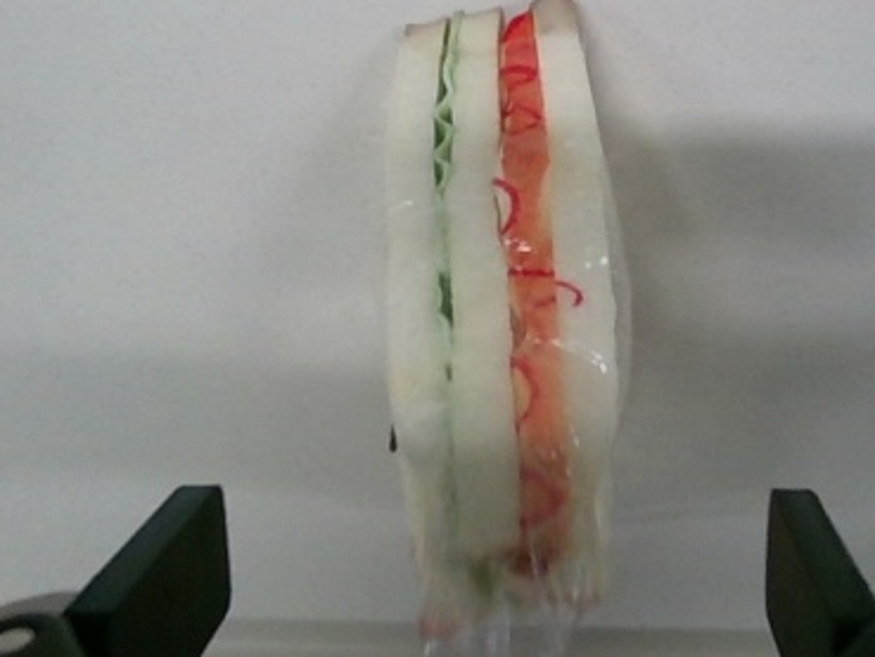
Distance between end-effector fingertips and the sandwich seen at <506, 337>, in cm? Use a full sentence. The Euclidean distance from the gripper fingertips to the sandwich seen at <506, 337> is 3.5 cm.
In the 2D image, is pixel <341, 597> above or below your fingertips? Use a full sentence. In the 2D image, pixel <341, 597> is below the fingertips.
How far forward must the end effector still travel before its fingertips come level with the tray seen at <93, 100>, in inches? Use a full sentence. Depth-wise, along the approach, the tray seen at <93, 100> lies in front of the fingers by 4.0 in.
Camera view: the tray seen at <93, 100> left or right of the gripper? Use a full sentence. Relative to my fingers, the tray seen at <93, 100> is on my left.
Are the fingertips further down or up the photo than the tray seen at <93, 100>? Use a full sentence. The fingertips are further down in the photo.
